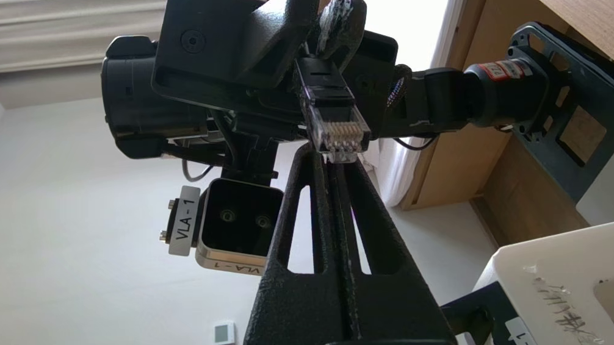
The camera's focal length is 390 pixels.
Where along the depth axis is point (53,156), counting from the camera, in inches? Around 79.0 in.
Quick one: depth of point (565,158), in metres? Close to 0.499 m.
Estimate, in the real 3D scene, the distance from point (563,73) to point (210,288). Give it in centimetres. Straight line: 137.0 cm.
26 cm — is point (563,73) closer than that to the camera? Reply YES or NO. NO
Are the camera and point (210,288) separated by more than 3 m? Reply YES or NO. NO
